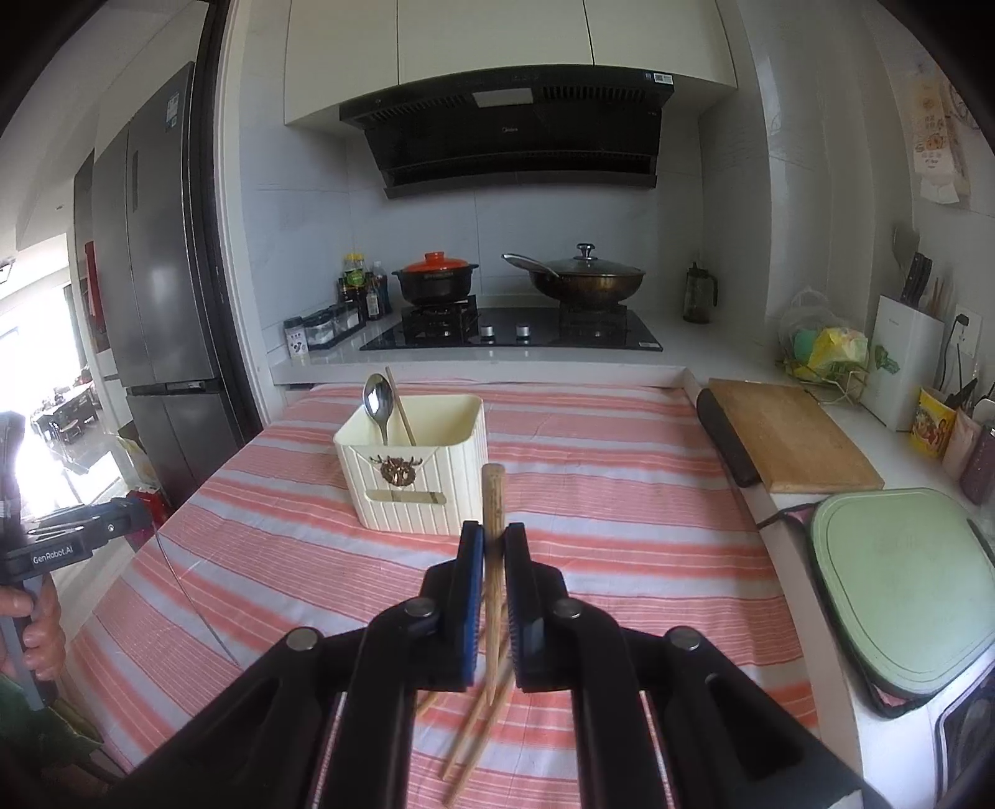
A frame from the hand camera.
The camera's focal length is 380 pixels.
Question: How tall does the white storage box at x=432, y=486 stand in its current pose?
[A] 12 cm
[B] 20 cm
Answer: A

